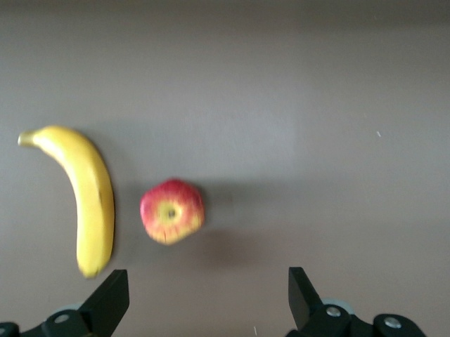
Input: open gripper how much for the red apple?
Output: Looks like 0.067 metres.
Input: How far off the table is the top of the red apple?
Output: It reaches 0.057 metres.
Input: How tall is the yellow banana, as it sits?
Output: It's 0.037 metres tall.
